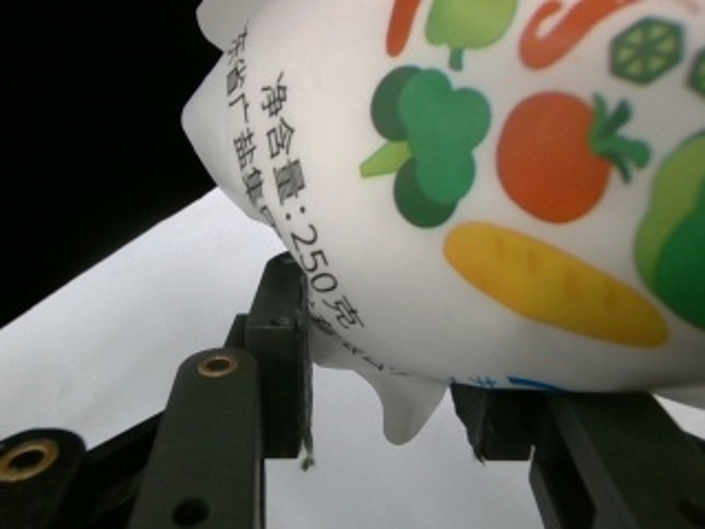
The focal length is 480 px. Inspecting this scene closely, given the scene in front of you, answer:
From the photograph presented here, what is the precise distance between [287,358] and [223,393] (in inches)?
0.56

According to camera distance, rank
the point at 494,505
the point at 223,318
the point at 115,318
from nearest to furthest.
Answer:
the point at 494,505 → the point at 223,318 → the point at 115,318

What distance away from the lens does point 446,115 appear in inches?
1.90

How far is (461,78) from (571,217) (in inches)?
0.66

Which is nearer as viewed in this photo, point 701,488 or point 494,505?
point 701,488

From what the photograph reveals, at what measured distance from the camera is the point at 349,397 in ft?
0.623

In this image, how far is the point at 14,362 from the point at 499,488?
30.4cm

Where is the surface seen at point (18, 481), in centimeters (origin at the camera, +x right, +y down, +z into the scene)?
(-3.6, 2.4, 5.1)

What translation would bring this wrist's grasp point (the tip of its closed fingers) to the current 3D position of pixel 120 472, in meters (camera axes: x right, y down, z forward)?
(-0.036, 0.021, -0.051)

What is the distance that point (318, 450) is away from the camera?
177 mm

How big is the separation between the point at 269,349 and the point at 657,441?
5.3 centimetres

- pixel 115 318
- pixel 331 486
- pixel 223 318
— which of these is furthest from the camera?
pixel 115 318

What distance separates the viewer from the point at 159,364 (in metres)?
0.246

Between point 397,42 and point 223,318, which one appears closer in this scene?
point 397,42

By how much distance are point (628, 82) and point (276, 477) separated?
0.561 ft

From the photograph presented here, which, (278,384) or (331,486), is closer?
(278,384)

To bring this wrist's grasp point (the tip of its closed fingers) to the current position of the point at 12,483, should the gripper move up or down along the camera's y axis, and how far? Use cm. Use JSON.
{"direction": "down", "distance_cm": 1.7}

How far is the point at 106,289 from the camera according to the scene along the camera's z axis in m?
0.330

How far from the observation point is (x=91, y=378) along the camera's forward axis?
259mm

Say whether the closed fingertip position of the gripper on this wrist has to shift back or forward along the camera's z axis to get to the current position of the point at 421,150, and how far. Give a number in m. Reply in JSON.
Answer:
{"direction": "back", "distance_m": 0.062}

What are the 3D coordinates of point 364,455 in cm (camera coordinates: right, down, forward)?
(0.4, 6.7, 16.9)

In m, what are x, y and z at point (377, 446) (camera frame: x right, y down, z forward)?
(0.009, 0.064, 0.169)

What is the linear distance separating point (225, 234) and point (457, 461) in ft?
0.747

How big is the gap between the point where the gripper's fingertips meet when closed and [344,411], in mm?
89

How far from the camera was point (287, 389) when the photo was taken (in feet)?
0.251

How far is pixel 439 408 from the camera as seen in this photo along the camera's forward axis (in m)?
0.173

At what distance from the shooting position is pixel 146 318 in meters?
0.284
